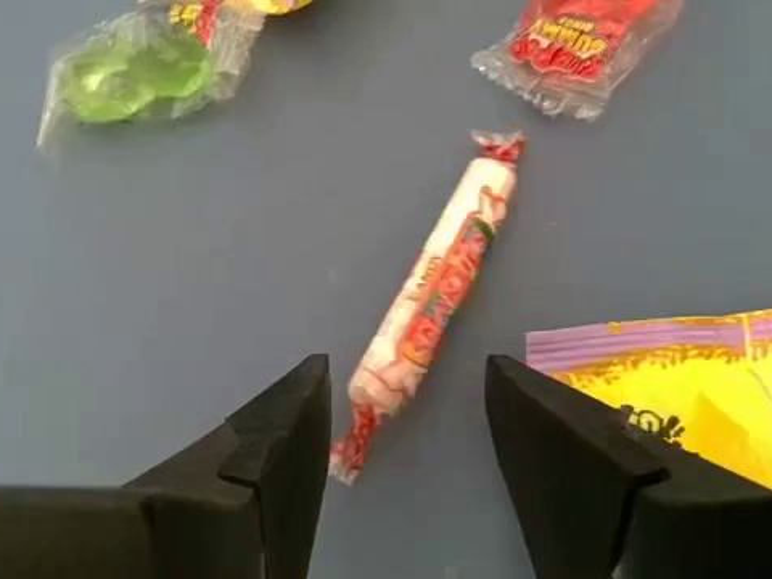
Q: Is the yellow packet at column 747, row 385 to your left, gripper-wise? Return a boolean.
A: False
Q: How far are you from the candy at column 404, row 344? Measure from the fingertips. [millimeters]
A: 10 millimeters
